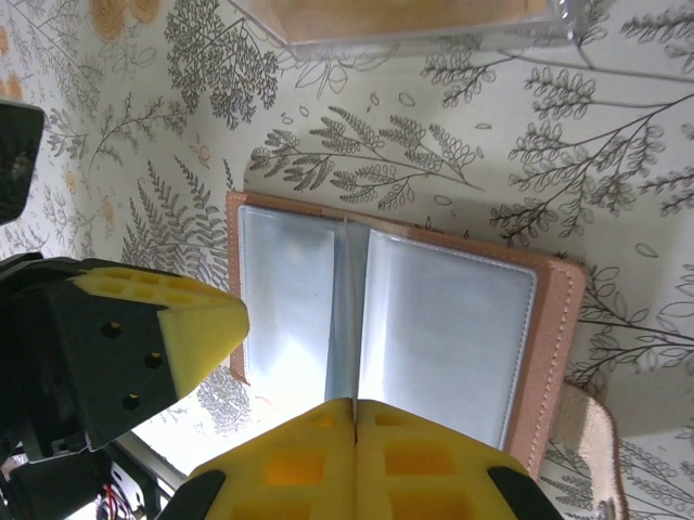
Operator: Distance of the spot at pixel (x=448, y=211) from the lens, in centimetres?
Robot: 14.7 centimetres, roughly.
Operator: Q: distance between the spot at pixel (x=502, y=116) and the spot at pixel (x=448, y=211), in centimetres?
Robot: Straight line: 3.5 centimetres.
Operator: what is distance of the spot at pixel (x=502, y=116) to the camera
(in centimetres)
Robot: The depth is 12.9 centimetres.
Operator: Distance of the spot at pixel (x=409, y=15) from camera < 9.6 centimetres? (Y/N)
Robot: N.
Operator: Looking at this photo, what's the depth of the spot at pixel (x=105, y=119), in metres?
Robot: Close to 0.272 metres.
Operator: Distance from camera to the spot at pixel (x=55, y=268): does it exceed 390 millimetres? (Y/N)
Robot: N.
